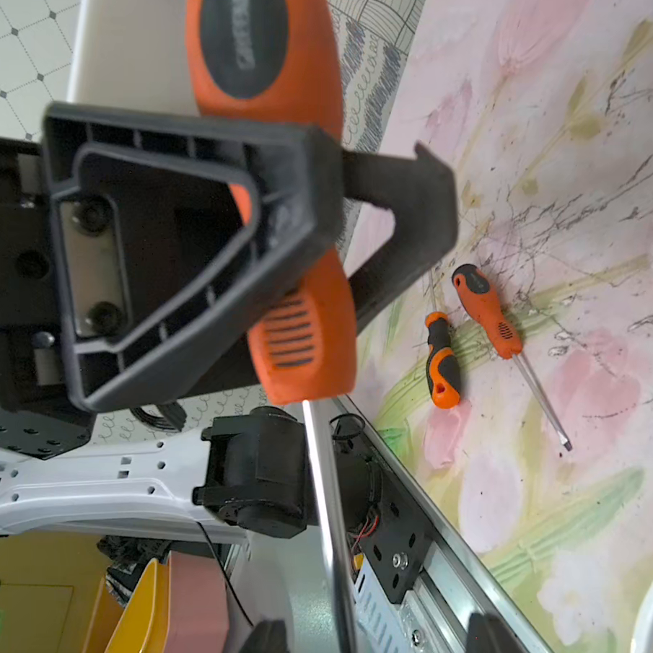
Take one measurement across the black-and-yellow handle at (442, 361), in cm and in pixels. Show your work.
True size: about 8.1 cm
Edges: (440, 311), (445, 409)
Size in pixels = sqrt((445 - 440)^2 + (409 - 311)^2) = 98 px
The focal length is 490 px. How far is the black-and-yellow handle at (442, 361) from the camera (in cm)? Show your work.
Depth = focal length * true size / size in pixels = 490 * 8.1 / 98 = 40.5 cm
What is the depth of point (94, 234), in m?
0.109
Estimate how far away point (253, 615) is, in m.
0.658
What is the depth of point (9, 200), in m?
0.109
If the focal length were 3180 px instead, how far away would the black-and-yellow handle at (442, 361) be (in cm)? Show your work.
Depth = focal length * true size / size in pixels = 3180 * 8.1 / 98 = 262.8 cm
